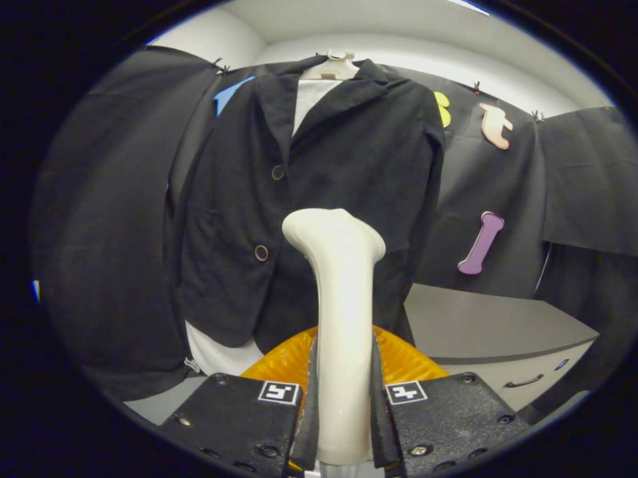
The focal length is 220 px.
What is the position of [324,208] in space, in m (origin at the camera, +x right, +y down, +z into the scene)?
(0.007, -0.046, 0.278)

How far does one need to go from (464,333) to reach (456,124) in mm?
888

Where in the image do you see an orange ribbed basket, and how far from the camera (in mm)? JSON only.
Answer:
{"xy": [399, 362], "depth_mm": 87}

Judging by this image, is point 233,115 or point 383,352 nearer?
point 383,352

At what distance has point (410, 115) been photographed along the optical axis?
0.899 ft

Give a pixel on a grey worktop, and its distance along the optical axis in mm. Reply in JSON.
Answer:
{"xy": [482, 325], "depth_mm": 248}

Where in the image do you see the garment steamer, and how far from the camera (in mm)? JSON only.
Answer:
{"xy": [341, 318], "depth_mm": 109}

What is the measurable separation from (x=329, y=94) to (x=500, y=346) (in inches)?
19.73

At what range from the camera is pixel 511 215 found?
0.643 metres

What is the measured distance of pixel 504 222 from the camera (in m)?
0.658

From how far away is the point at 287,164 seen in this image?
0.909ft

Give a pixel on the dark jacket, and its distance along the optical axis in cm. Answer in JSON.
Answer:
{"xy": [316, 199], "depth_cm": 28.1}

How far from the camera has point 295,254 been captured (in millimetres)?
279

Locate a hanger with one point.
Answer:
(334,66)

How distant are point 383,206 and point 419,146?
0.127 meters

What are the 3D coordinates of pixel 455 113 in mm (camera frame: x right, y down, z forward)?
(546, -626, 634)

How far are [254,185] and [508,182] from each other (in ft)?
3.107

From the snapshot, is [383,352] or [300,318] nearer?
[383,352]

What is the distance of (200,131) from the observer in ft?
2.694

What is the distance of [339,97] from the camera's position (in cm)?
27.1

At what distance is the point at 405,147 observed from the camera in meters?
0.271
